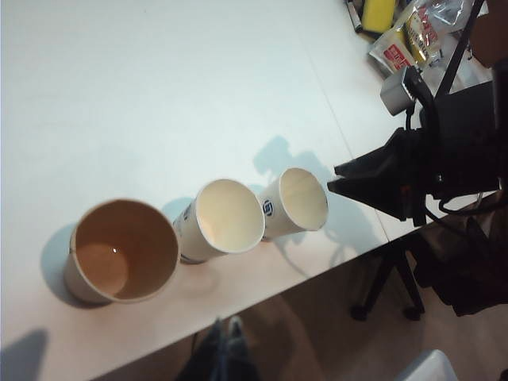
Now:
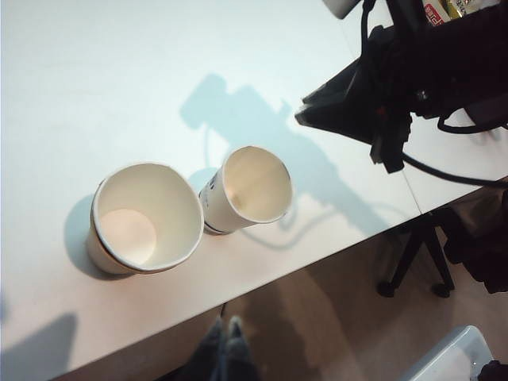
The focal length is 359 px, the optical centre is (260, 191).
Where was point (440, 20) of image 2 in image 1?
[404, 59]
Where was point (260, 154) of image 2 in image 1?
[236, 187]
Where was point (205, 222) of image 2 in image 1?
[181, 254]
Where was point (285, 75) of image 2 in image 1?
[260, 110]
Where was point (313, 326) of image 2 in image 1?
[287, 352]
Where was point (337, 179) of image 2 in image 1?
hidden
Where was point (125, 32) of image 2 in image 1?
[109, 68]
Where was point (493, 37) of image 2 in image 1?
moved
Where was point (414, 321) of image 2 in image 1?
[386, 345]
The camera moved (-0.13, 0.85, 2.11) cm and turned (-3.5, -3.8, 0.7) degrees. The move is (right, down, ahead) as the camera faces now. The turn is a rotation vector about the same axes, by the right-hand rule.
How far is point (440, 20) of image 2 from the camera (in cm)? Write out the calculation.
In image 1: (404, 59)
Lens distortion: small
With the camera's turn undone = (404, 59) rotated by (3.5, 3.8, -0.7) degrees = (435, 27)
Disparity in y = 27 - 20 = 7 px, too small to triangulate
Depth by eye ≈ 72.2 cm
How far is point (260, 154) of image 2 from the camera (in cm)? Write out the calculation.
In image 1: (236, 187)
Lens distortion: small
With the camera's turn undone = (236, 187) rotated by (3.5, 3.8, -0.7) degrees = (260, 165)
Disparity in y = 165 - 154 = 11 px
Pixels from centre = 165 - 191 = -26 px
Depth = (focal length · move down - pixels from centre · move ahead) / disparity = (359 · 0.85 - (-26) · 2.11) / 11 = (305.15 - (-54.86)) / 11 = 360.01 / 11 = 32.7 cm
